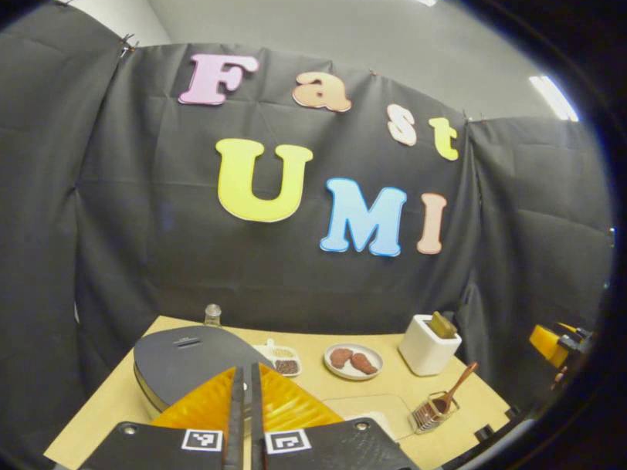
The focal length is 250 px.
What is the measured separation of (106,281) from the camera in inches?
26.59

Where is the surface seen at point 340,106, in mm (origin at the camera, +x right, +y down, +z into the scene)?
(157, -626, 935)

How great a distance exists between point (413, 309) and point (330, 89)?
1.217m

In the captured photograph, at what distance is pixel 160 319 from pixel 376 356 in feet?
2.786

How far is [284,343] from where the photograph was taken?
2.721ft

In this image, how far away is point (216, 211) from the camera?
0.834 m

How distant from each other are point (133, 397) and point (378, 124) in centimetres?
138.5

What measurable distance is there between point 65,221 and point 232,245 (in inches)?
25.76

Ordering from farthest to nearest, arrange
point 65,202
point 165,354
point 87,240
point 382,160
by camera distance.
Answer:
point 382,160 → point 87,240 → point 65,202 → point 165,354

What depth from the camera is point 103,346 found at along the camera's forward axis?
26.76 inches

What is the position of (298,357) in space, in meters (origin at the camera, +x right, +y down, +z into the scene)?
(-0.028, 0.472, 0.748)

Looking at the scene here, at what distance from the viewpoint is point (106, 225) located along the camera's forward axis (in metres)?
0.672

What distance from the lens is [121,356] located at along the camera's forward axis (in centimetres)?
71.9

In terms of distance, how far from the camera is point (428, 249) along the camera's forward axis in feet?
3.669

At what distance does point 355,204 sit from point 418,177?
1.270 feet

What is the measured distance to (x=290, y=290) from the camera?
3.082 feet

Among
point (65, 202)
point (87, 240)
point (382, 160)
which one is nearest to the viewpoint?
point (65, 202)

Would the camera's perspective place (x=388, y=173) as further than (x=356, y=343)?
Yes

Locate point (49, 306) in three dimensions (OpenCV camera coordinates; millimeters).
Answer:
(-861, 265, 427)

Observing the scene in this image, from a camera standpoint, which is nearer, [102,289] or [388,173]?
[102,289]

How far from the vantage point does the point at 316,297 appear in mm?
974

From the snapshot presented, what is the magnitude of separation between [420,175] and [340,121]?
0.461m

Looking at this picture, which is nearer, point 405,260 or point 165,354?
point 165,354
